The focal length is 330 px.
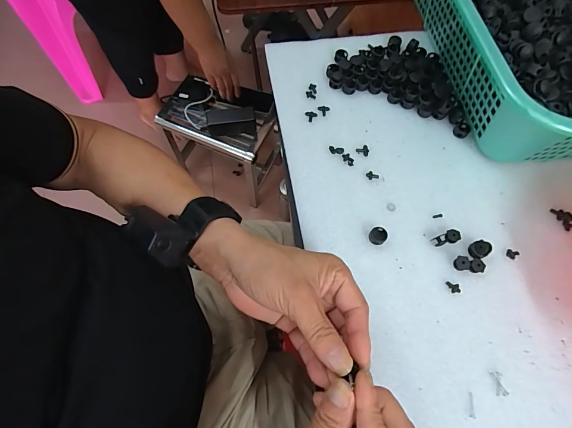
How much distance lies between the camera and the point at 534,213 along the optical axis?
0.364 meters

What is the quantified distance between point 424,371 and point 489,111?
27.0cm

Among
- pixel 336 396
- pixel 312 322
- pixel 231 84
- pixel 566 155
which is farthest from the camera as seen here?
pixel 231 84

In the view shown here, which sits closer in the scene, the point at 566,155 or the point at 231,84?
the point at 566,155

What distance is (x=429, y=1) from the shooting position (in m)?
0.447

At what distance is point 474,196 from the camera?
0.370 metres

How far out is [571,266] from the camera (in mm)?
340

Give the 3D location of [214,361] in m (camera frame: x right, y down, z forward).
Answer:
(-0.092, 0.189, 0.425)

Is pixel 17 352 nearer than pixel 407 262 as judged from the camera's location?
Yes

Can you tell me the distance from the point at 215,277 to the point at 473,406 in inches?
9.61

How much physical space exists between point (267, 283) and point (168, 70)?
4.497ft

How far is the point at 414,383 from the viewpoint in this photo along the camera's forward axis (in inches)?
11.40

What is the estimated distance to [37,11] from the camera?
3.626ft

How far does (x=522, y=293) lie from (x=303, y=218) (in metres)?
0.224

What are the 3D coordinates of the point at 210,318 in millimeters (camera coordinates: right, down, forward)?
(-99, 137, 436)

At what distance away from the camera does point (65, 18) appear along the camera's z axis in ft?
3.826

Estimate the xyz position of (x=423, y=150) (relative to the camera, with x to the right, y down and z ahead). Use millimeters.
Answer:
(160, -74, 392)

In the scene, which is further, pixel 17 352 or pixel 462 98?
pixel 462 98

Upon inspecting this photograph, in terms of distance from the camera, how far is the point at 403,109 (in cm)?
41.7

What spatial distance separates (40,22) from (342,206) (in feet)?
4.470

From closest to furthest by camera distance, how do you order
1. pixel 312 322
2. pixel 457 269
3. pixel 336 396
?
pixel 336 396, pixel 312 322, pixel 457 269

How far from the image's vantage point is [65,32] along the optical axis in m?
1.192

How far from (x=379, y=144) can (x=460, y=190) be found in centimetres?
10.2
